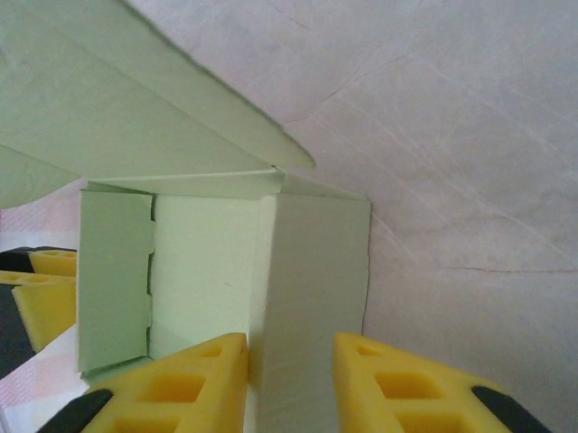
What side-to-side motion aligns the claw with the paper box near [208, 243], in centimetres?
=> 3.9 centimetres left
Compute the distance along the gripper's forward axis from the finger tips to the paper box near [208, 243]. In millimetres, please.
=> 81 millimetres
